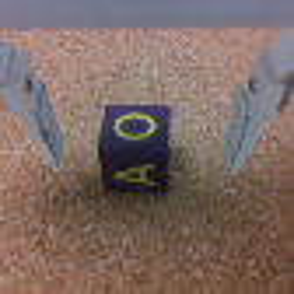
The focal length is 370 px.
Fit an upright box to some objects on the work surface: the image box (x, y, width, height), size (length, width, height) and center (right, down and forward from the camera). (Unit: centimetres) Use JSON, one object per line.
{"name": "purple letter cube", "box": [98, 105, 74, 87], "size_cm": [3.5, 3.4, 3.5], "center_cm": [-0.6, 0.2, 20.0]}

